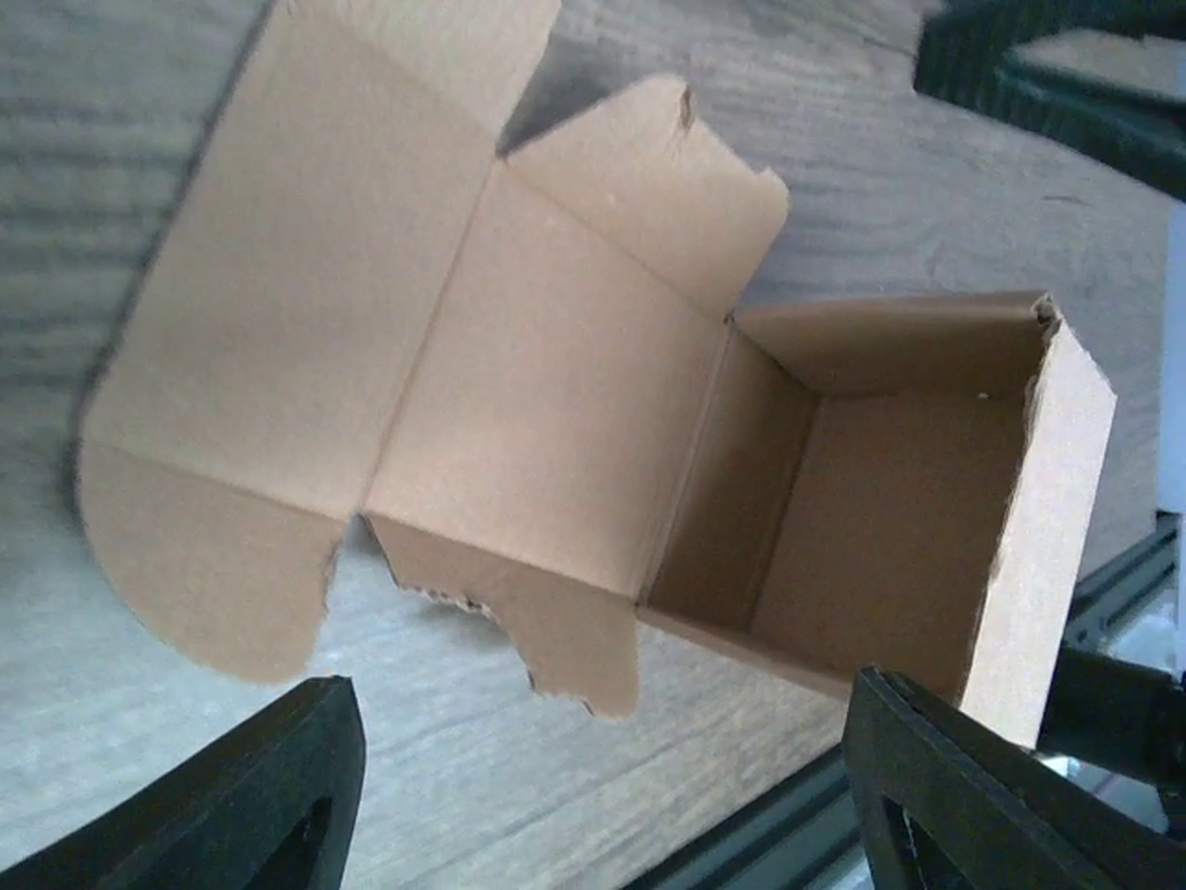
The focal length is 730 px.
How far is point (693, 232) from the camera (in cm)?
22.5
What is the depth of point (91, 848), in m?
0.055
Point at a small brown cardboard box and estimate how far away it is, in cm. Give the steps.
Pixel: (475, 351)
Opposite edges: (135, 313), (1111, 408)
Apparent span = √((1111 - 135)² + (408 - 313)²) = 981 px
Physical span ≈ 24.8 cm
Distance = focal length × physical span / apparent span = 730 × 24.8 / 981 = 18.5 cm
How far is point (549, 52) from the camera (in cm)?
20.5
